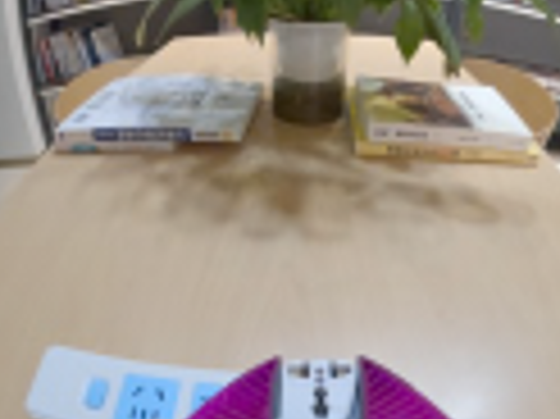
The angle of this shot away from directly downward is 53 deg.
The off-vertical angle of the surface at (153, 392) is 89 deg.
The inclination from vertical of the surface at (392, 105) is 88 deg.
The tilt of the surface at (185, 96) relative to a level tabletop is 2 deg.
